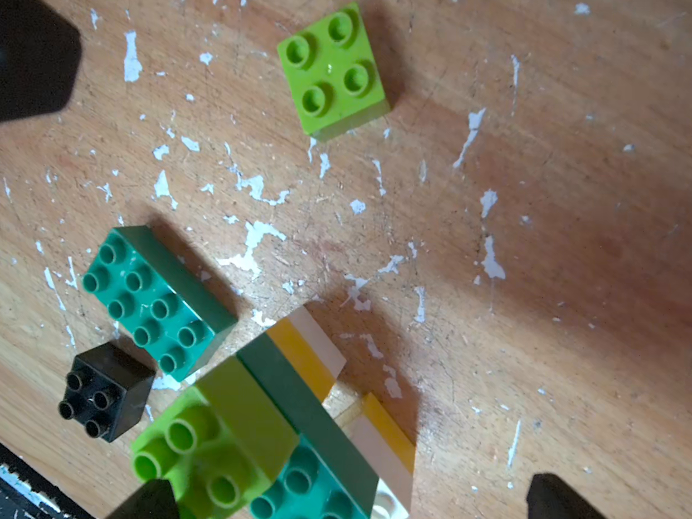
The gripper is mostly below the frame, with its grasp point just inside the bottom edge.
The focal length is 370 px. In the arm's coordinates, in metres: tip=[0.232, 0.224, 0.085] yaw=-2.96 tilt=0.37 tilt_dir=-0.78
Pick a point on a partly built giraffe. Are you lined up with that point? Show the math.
Partly built giraffe: at (309, 437)
Going straight down, the gripper lands at: (390, 378)
Error right in the picture ≈ -0.018 m
Error up in the picture ≈ 0.002 m
Picture right, in the arm's axes = (cos(yaw), sin(yaw)) = (cos(-2.96), sin(-2.96)) = (-0.984, -0.181)
Picture up, in the arm's axes = (-sin(yaw), cos(yaw)) = (0.181, -0.984)
Move = error right × picture right + error up × picture up = -0.018 × (-0.984, -0.181) + 0.002 × (0.181, -0.984) = (0.018, 0.001) m
Goal = tip + move = (0.232, 0.224) + (0.018, 0.001) = (0.250, 0.225) m
Distance to move = √(0.018² + 0.001²) = 0.018 m
Lined up (within 0.02 m)? 0.018 < 0.02, so yes
